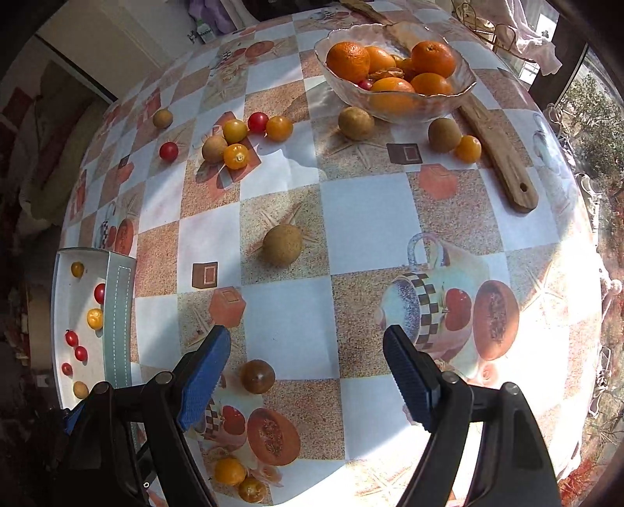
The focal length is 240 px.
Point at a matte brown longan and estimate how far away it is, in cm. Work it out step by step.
Position in the image: (282, 245)
Endpoints: (272, 265), (293, 225)
Span in pixels = √((293 − 272)² + (265 − 225)²) = 45 px
Real span ≈ 2.7 cm
Depth = focal length × real span ÷ span in pixels = 240 × 2.7 ÷ 45 = 14.4 cm
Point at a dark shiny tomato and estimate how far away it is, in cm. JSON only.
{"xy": [257, 376], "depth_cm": 13.3}
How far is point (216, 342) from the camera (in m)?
0.094
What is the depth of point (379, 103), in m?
0.128
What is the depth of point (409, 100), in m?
0.115
